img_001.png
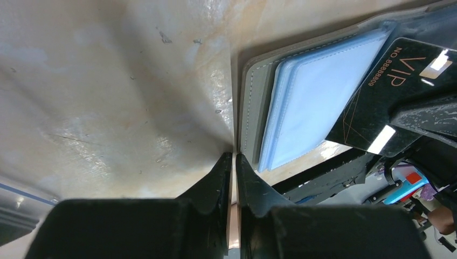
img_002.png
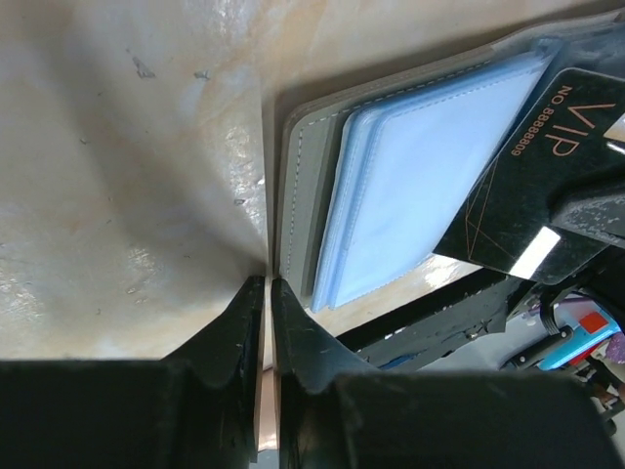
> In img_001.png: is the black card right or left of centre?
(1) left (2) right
2
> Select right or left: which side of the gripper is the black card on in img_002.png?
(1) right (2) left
1
